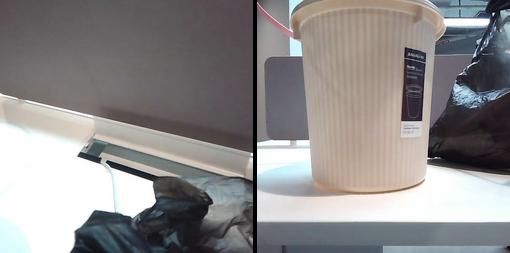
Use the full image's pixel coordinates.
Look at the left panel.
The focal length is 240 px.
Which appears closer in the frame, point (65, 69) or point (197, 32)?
point (197, 32)

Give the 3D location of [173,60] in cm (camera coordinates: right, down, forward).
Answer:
(8.9, -12.6, 46.1)

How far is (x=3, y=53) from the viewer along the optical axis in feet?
2.178

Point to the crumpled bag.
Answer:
(159, 221)

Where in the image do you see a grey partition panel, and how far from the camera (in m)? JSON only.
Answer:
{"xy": [133, 63], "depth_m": 0.504}

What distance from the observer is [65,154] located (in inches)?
24.00

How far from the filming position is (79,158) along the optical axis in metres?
0.593

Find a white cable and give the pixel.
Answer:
(113, 184)

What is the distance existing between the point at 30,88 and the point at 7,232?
0.418 m

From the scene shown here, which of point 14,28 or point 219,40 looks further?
point 14,28

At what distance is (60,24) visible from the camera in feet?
1.689

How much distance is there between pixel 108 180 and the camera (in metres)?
0.534

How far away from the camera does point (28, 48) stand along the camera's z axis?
606 millimetres

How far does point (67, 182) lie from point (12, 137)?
0.839 ft

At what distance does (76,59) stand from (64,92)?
13.4 centimetres

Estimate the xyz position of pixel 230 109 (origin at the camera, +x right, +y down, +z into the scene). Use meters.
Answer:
(0.206, -0.033, 0.483)

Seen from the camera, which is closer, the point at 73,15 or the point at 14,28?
the point at 73,15

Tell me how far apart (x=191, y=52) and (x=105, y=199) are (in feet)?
1.095

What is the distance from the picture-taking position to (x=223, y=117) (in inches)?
19.81

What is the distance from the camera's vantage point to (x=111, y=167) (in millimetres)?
561
